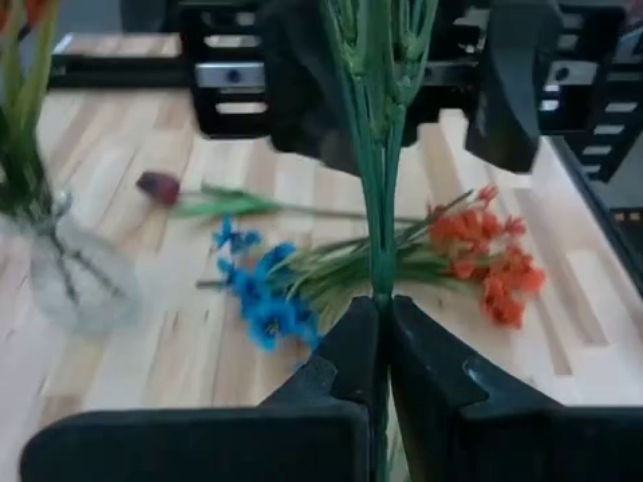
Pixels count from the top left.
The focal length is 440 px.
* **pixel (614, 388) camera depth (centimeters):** 34.3
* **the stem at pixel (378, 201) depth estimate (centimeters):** 10.5
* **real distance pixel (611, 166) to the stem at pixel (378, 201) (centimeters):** 84.6
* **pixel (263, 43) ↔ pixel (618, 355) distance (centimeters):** 38.7
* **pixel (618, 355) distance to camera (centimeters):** 36.4
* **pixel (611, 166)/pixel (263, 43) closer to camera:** pixel (263, 43)
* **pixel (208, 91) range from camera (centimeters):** 18.8
